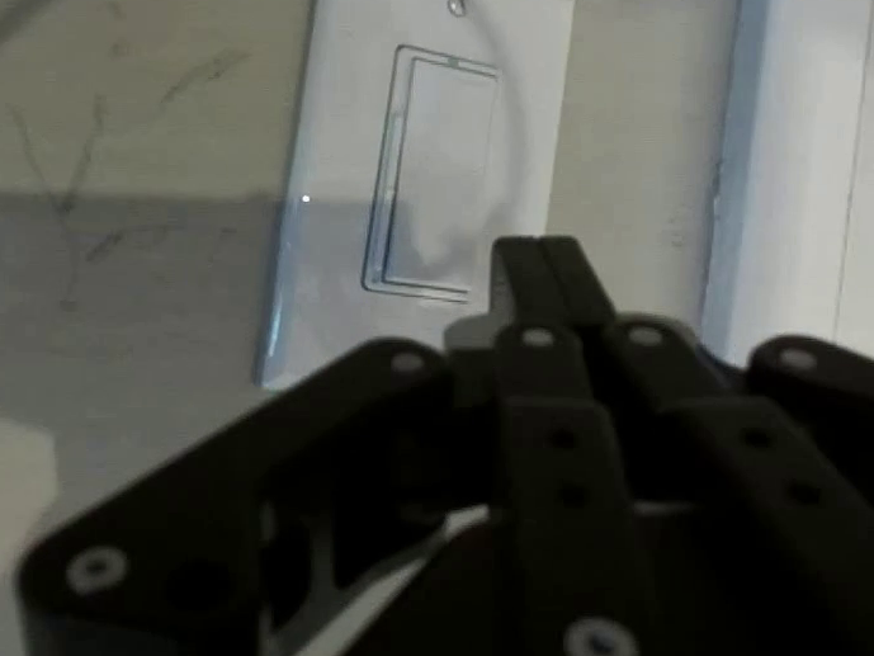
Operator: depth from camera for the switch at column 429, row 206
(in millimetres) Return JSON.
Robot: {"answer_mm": 254}
